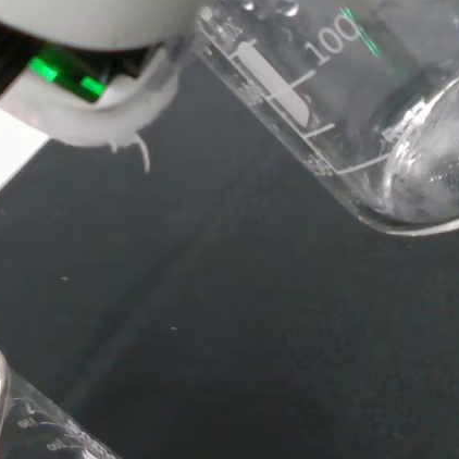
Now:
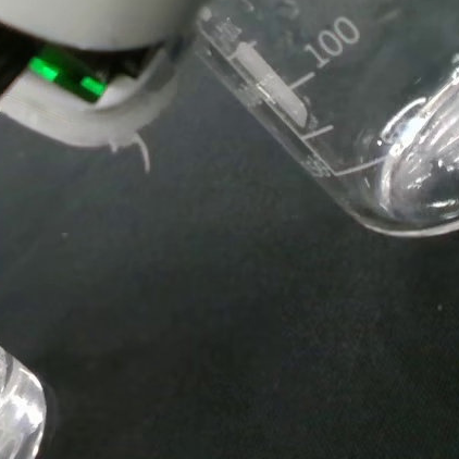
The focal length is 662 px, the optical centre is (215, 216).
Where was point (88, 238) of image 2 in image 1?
[197, 346]
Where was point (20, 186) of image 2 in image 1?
[120, 232]
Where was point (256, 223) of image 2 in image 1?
[358, 419]
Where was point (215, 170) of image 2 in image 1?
[320, 329]
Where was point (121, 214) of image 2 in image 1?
[228, 333]
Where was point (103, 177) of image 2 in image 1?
[208, 273]
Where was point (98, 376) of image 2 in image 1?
out of view
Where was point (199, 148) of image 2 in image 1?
[303, 290]
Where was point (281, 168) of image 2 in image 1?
[382, 364]
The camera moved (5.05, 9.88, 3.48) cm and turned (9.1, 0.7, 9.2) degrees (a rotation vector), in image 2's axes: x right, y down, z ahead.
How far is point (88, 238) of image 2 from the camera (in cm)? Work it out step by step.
Same point in image 1: (197, 346)
Lens distortion: small
With the camera's turn undone = (197, 346) rotated by (-9.1, -0.7, -9.2) degrees = (219, 461)
Disparity in y = 461 - 238 = 223 px
Pixels from centre = 461 - 216 = 245 px
Depth = (focal length × move down - pixels from centre × move ahead) / disparity = (662 × 9.88 - 245 × 3.48) / 223 = (6540.56 - 852.6) / 223 = 5687.96 / 223 = 25.5 cm
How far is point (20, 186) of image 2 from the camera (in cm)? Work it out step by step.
Same point in image 1: (120, 232)
Lens distortion: small
With the camera's turn undone = (120, 232) rotated by (-9.1, -0.7, -9.2) degrees = (122, 354)
Disparity in y = 354 - 186 = 168 px
Pixels from centre = 354 - 216 = 138 px
Depth = (focal length × move down - pixels from centre × move ahead) / disparity = (662 × 9.88 - 138 × 3.48) / 168 = (6540.56 - 480.24) / 168 = 6060.32 / 168 = 36.1 cm
